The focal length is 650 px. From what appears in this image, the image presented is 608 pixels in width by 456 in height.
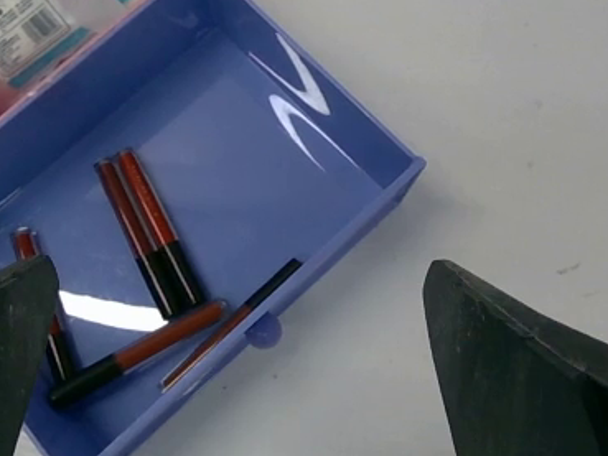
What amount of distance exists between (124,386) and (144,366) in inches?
0.59

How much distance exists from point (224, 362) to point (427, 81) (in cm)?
21.0

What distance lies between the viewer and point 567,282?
376 mm

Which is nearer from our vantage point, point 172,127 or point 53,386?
point 53,386

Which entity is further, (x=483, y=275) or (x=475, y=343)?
(x=483, y=275)

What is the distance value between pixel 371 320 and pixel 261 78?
0.528 ft

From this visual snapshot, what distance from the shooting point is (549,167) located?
0.391 metres

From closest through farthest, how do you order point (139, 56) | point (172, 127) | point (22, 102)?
point (22, 102) < point (139, 56) < point (172, 127)

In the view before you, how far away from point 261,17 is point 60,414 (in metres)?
0.232

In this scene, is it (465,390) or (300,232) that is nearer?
(465,390)

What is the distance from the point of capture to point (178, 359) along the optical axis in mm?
361

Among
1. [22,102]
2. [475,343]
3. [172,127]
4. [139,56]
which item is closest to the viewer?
[475,343]

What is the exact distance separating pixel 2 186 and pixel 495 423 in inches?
13.08

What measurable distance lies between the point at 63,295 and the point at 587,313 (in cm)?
29.7

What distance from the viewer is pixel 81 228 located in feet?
1.239

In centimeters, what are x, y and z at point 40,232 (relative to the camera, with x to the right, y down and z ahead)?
(-15.7, 0.3, 37.7)

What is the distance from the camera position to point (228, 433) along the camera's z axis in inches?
14.07

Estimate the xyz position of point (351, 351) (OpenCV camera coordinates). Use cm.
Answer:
(2.6, 6.8, 36.7)

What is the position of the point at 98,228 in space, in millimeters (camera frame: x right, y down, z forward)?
(-122, 0, 378)

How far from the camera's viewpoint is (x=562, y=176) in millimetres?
390

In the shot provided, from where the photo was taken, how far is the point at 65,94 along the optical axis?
0.341 m

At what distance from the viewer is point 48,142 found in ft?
1.192

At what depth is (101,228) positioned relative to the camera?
0.378 metres
